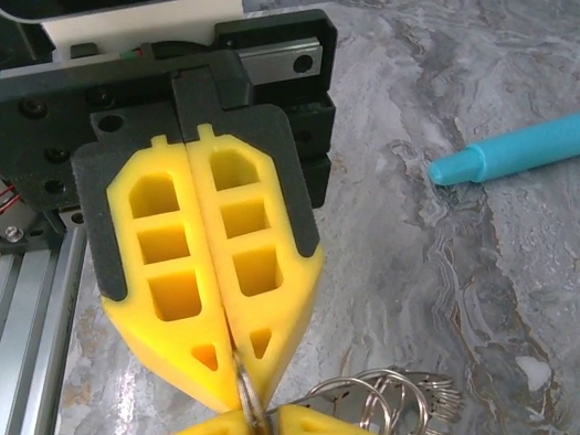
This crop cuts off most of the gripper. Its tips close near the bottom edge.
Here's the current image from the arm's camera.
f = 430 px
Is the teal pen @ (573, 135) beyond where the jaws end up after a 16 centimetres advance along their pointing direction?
yes
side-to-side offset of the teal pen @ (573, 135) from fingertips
right 24 centimetres
